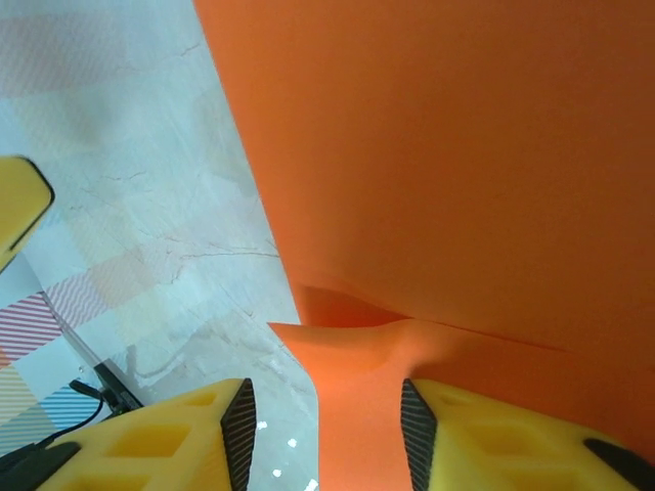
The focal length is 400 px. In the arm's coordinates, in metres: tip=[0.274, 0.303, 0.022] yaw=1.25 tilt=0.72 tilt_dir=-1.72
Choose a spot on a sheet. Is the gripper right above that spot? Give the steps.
Sheet: at (461, 154)
Spot straight below the gripper: (353, 373)
Gap right in the picture ≈ 0.016 m
Gap up in the picture ≈ 0.059 m
Picture right, in the arm's axes = (cos(yaw), sin(yaw)) = (cos(1.25), sin(1.25)) = (0.315, 0.949)
Picture up, in the arm's axes = (-sin(yaw), cos(yaw)) = (-0.949, 0.315)
Move = gap right * picture right + gap up * picture up = 0.016 * (0.315, 0.949) + 0.059 * (-0.949, 0.315) = (-0.051, 0.034) m
New position = tip + move = (0.274, 0.303) + (-0.051, 0.034) = (0.223, 0.337) m
Distance to move = sqrt((-0.051)^2 + 0.034^2) = 0.061 m
Lined up (within 0.02 m)? 0.061 >= 0.02, so no
